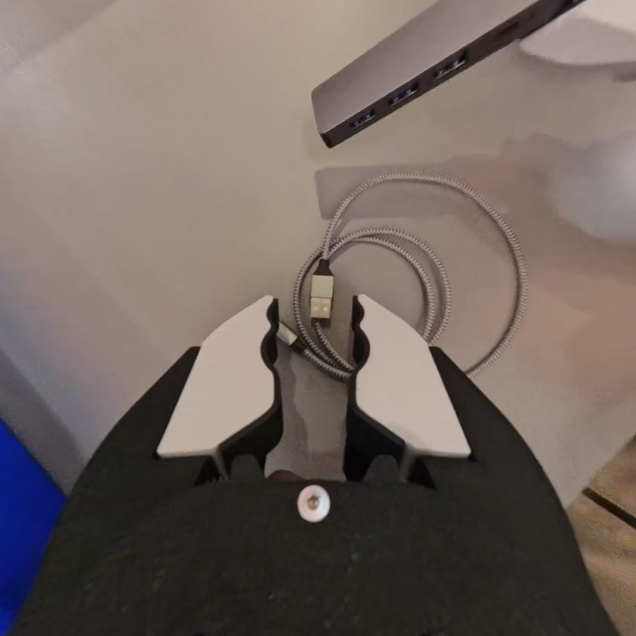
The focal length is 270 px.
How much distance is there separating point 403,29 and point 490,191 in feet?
0.355

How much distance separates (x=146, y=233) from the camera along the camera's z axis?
0.172 metres

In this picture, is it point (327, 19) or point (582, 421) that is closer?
point (582, 421)

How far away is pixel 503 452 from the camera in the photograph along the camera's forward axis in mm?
61

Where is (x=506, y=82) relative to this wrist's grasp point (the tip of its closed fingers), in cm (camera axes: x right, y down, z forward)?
(13.1, -15.3, 4.0)

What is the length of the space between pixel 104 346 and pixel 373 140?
22.0cm

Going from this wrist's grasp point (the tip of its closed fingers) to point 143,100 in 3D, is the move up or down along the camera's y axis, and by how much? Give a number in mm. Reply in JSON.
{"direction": "up", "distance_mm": 137}

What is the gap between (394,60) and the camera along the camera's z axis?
0.372 ft

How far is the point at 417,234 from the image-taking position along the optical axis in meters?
0.174

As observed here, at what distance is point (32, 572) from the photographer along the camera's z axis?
0.123 metres

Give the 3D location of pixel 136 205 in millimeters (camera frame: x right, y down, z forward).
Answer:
(-118, -73, 174)

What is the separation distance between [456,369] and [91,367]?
20.2 centimetres

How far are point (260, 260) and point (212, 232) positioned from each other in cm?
3.6

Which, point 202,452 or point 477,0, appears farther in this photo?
point 477,0

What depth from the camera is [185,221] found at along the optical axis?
6.83 inches

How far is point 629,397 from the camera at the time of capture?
0.545 ft

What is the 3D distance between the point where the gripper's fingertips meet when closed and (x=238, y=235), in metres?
0.073

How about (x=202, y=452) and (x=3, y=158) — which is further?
(x=3, y=158)

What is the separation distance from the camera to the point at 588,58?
0.322 feet

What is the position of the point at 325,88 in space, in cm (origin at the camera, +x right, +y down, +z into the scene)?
(0.3, -11.1, 12.9)

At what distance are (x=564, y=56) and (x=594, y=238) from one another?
12.2 centimetres

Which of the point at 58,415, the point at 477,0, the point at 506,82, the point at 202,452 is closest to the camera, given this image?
the point at 202,452

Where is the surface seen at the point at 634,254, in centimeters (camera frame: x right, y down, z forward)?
(20.6, -4.2, 17.4)

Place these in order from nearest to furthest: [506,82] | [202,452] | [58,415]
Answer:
[202,452]
[58,415]
[506,82]

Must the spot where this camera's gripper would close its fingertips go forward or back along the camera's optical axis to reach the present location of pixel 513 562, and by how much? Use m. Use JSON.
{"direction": "back", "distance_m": 0.101}

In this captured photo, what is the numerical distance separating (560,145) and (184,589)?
0.279m

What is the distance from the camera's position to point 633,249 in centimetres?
17.4
